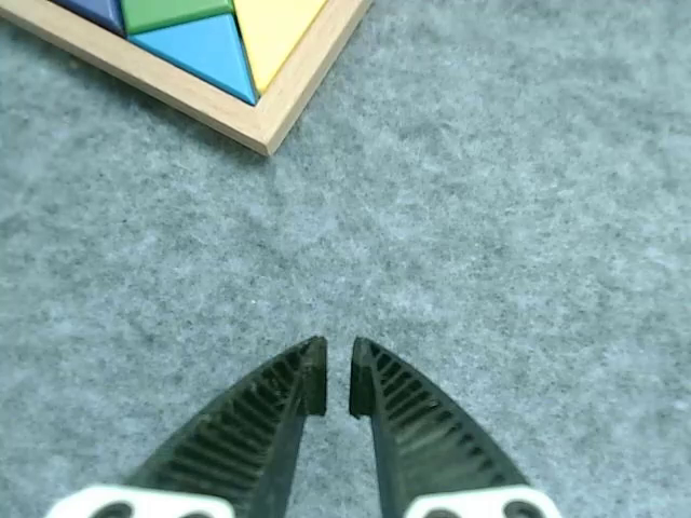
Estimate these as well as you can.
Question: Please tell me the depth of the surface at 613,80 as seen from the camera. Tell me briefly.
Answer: The camera is separated from the surface at 613,80 by 16.8 centimetres.

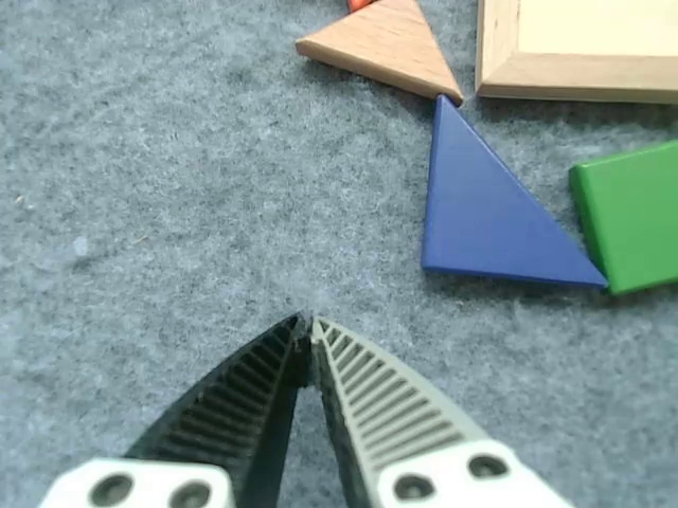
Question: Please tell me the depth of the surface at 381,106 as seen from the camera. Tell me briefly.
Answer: The camera is separated from the surface at 381,106 by 13.6 centimetres.

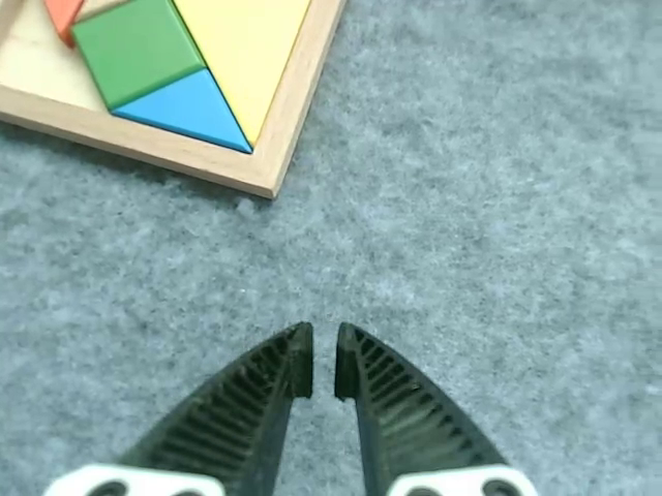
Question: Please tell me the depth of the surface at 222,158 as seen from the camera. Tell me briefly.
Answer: The camera is separated from the surface at 222,158 by 14.6 centimetres.

